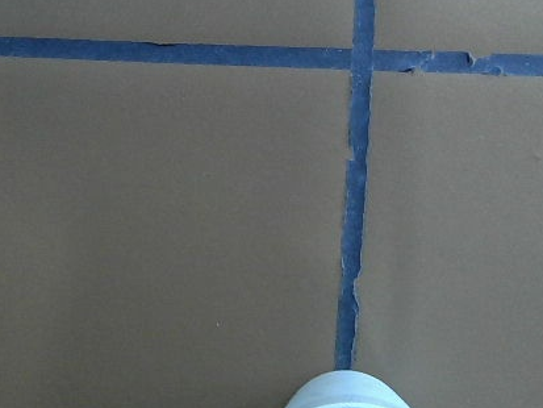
Give me the range from the camera to pixel 66,0. (in inches) Reply in plain English.
Answer: Measured from the camera, pixel 66,0 is 11.6 inches away.
Compute the depth of pixel 521,4 in camera coordinates. (in inches) Reply in plain English.
Answer: Looking through the camera, pixel 521,4 is about 10.7 inches away.
How far from the camera would you say pixel 442,275 is? (in inches) Reply in plain English.
Answer: The estimated depth of pixel 442,275 from the camera is 10.8 inches.
Checking: how far is pixel 129,113 from my camera right now? (in inches) Reply in plain English.
Answer: Pixel 129,113 sits 11.4 inches from the camera.
camera to pixel 254,119 distance pls
(in inches) Reply in plain English.
Answer: Pixel 254,119 has a depth from the camera of 11.2 inches.
